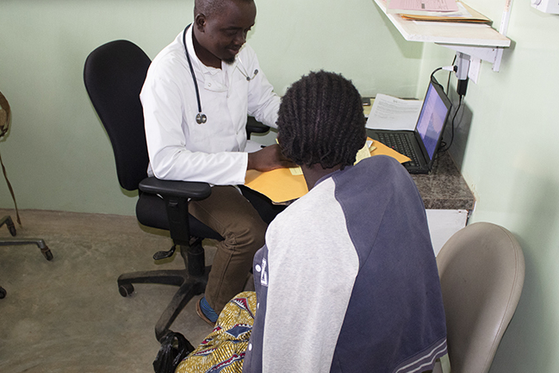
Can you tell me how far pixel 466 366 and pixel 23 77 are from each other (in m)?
2.37

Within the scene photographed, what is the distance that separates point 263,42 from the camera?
2.27m

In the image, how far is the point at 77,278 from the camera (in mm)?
2295

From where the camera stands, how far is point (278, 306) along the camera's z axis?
82 centimetres

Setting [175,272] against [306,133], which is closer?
[306,133]

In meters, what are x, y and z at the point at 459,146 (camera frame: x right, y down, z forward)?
(0.61, -0.13, 1.65)

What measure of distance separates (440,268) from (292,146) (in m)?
0.52

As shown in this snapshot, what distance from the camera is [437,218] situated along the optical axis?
1.50 meters

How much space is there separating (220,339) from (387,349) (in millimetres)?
436

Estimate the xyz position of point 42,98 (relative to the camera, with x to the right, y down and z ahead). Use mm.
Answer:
(-1204, -446, 2458)

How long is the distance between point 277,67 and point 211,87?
0.65 meters

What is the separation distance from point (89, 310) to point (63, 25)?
1325 mm

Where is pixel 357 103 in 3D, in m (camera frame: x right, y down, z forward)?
(0.16, -0.17, 0.98)

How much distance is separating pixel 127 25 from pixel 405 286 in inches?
75.0

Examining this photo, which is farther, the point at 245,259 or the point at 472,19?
the point at 245,259

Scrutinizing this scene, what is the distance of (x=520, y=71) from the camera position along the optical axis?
4.05 ft

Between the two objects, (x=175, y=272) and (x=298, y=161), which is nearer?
(x=298, y=161)

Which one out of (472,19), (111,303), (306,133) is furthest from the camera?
(111,303)

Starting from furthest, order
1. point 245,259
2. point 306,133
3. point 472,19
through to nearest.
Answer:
point 245,259
point 472,19
point 306,133

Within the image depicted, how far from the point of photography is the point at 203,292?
83.4 inches

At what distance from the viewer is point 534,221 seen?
1.12 metres

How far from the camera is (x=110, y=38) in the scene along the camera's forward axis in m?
2.30

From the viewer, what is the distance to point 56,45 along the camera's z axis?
7.62ft
